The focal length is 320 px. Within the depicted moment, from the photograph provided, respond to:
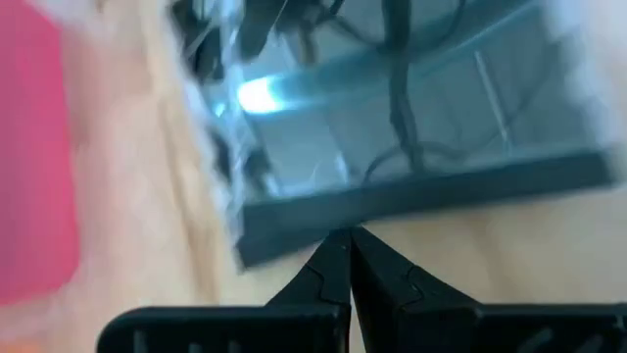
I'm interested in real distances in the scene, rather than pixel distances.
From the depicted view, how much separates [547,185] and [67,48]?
25.3cm

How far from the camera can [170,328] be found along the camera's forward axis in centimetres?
3.6

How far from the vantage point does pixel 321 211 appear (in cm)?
12.3

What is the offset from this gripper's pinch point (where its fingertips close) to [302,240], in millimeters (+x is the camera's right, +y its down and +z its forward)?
(-16, 5, 14)

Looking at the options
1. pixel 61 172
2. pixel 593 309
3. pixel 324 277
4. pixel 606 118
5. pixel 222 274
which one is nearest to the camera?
pixel 593 309

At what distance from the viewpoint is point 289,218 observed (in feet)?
0.41

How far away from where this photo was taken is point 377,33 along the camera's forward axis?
12.9 centimetres

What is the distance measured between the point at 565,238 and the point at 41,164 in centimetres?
23.5

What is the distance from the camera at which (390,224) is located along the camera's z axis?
121 millimetres

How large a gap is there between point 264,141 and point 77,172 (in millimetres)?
113

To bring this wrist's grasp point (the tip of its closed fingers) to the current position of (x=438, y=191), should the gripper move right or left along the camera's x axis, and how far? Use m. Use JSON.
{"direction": "right", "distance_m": 0.034}

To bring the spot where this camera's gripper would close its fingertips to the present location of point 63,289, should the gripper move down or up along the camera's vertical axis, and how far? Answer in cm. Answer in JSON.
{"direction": "down", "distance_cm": 3.7}

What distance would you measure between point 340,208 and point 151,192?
3.76 inches

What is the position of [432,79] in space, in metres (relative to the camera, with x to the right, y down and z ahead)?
(0.044, -0.038, 0.121)

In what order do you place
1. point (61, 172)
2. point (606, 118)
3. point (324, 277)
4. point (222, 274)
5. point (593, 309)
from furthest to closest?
point (61, 172) > point (222, 274) > point (606, 118) > point (324, 277) > point (593, 309)

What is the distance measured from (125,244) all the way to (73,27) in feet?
0.45

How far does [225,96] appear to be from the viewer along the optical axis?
0.474 ft

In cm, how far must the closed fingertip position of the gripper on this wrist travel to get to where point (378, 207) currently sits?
1.8

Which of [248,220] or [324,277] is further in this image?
[248,220]

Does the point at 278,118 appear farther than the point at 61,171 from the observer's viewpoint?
No

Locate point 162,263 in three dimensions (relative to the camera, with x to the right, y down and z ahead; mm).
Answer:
(-72, 39, 147)

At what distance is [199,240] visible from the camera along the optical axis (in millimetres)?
143

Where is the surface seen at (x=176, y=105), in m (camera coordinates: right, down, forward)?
(-0.070, -0.037, 0.158)

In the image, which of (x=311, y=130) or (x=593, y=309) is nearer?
(x=593, y=309)

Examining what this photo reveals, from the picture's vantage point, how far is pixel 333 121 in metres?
0.13

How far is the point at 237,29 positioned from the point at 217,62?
1.8 centimetres

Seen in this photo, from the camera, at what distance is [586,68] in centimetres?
10.8
